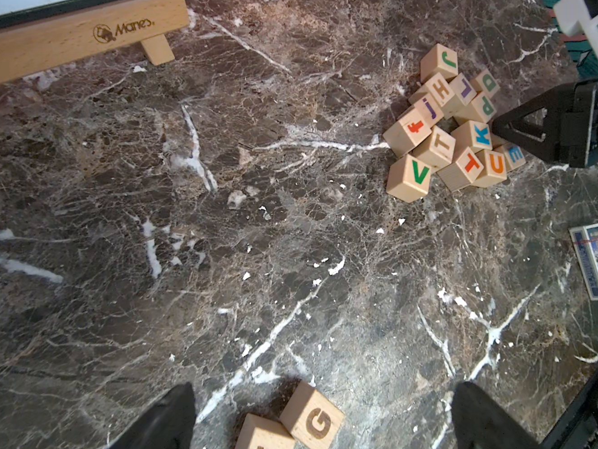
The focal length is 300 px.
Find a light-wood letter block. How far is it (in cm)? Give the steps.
Location: (313, 419)
Endpoints: (289, 401), (335, 436)
Apparent size = √((335 - 289)² + (436 - 401)²) = 58 px
True size ≈ 3.9 cm
Distance = focal length × true size / apparent size = 300 × 3.9 / 58 = 20.2 cm
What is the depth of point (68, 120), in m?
0.215
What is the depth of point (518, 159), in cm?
35.3
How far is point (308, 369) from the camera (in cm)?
24.2
